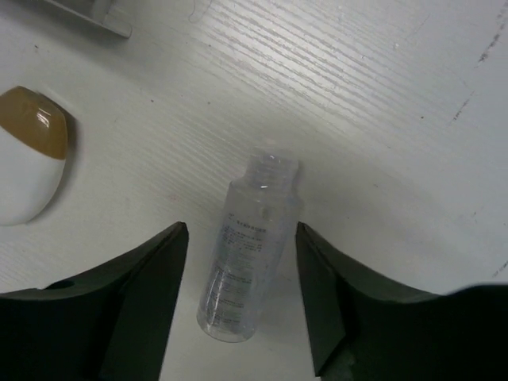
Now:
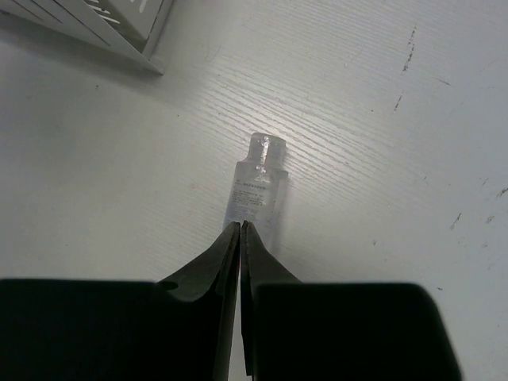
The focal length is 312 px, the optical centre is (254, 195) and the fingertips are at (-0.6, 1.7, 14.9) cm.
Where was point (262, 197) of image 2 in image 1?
[261, 242]
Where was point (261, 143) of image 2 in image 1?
[265, 165]
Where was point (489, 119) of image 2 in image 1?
out of view
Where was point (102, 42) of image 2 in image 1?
out of view
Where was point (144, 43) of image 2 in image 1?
out of view
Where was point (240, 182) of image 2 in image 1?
[233, 218]
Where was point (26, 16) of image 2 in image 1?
out of view
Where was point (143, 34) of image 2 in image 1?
out of view
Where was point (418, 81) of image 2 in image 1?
[497, 79]
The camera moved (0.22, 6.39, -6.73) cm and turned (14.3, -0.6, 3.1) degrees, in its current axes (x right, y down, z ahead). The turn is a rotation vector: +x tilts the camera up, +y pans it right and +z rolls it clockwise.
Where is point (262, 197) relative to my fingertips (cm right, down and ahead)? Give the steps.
Match in image 1: (261, 242)
Lens distortion: small
Without the rotation = (261, 242) rotated by (-14.3, 0.6, -3.1) degrees = (270, 326)
Disparity in y = 326 - 197 = 129 px
Pixels from centre = 326 - 195 = 131 px
Depth = (focal length * move down - pixels from centre * move ahead) / disparity = (312 * 6.39 - 131 * (-6.73)) / 129 = (1993.68 - (-881.63)) / 129 = 2875.31 / 129 = 22.3 cm
Right of the camera = (x - centre x) * depth / focal length = (262 - 254) * 22.3 / 312 = 0.6 cm
Down from the camera = (y - centre y) * depth / focal length = (197 - 195) * 22.3 / 312 = 0.1 cm
From the fingertips = (right, down, depth) - fingertips = (0.6, 0.1, 22.3) - (-0.6, 1.7, 14.9) = (1.2, -1.6, 7.4) cm
Is that point where the fingertips would close? no
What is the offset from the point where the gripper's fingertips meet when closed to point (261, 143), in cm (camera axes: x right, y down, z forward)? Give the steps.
Match in image 1: (265, 165)
Lens distortion: small
Without the rotation = (265, 165) rotated by (-14.3, 0.6, -3.1) degrees = (269, 243)
Disparity in y = 243 - 143 = 100 px
Pixels from centre = 243 - 195 = 48 px
Depth = (focal length * move down - pixels from centre * move ahead) / disparity = (312 * 6.39 - 48 * (-6.73)) / 100 = (1993.68 - (-323.04)) / 100 = 2316.72 / 100 = 23.2 cm
Right of the camera = (x - centre x) * depth / focal length = (261 - 254) * 23.2 / 312 = 0.5 cm
Down from the camera = (y - centre y) * depth / focal length = (143 - 195) * 23.2 / 312 = -3.9 cm
From the fingertips = (right, down, depth) - fingertips = (0.5, -3.9, 23.2) - (-0.6, 1.7, 14.9) = (1.1, -5.6, 8.3) cm
Is that point where the fingertips would close? no
